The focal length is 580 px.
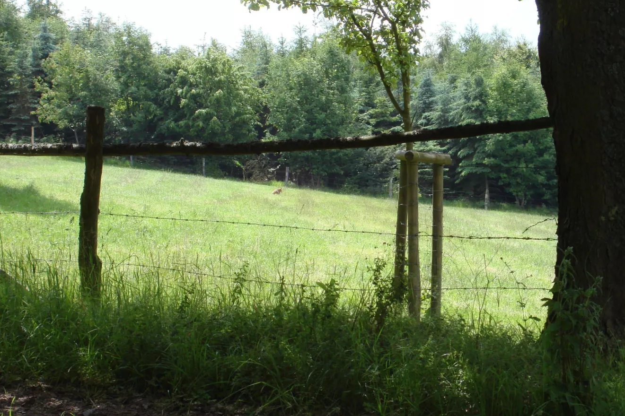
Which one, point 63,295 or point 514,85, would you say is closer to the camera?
point 63,295

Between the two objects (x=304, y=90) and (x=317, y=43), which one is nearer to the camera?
(x=304, y=90)

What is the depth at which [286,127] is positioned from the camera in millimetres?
56100

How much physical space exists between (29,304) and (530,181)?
4109 cm

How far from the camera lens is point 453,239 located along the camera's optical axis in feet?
47.8

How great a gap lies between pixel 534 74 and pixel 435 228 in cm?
5422

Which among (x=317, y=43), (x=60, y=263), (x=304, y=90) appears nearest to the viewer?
(x=60, y=263)

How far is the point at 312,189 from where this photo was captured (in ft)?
110

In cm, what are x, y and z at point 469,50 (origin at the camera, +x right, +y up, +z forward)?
(1905, 1923, 7129)

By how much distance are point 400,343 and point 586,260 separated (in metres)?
1.23

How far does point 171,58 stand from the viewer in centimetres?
6566

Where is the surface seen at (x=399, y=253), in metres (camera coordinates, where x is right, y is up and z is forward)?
(0.69, -0.36, 4.65)

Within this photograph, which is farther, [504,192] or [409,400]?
[504,192]

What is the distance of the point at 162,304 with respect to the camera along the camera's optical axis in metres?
4.33

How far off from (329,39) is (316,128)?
27.5 ft

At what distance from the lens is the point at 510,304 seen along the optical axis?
956 cm

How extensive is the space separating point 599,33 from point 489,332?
1.97m

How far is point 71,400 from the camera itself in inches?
140

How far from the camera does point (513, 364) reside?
10.8 ft

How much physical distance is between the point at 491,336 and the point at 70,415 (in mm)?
2598

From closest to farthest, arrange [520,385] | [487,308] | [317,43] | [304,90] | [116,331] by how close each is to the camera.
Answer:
[520,385] < [116,331] < [487,308] < [304,90] < [317,43]

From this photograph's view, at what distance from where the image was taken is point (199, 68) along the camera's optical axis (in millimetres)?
59354

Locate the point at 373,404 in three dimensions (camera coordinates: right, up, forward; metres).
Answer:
(0.34, -1.10, 3.29)
